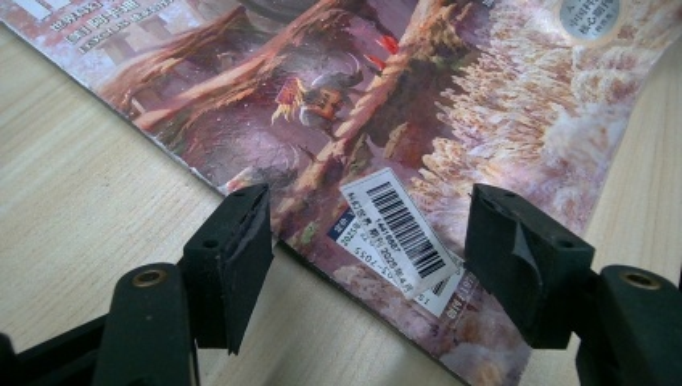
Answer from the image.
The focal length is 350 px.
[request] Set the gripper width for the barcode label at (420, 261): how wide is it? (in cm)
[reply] Maybe 1.8 cm.
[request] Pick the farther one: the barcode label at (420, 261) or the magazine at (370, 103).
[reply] Looks like the magazine.
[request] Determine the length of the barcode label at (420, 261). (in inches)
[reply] close to 1.6 in
